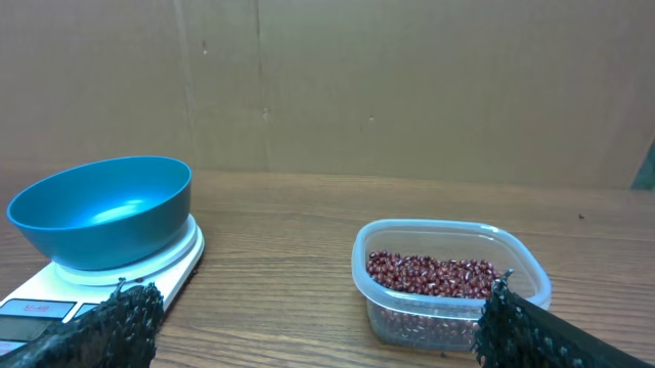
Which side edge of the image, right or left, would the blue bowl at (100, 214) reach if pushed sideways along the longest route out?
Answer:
Right.
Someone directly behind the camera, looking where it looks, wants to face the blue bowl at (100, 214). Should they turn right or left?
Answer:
Left.
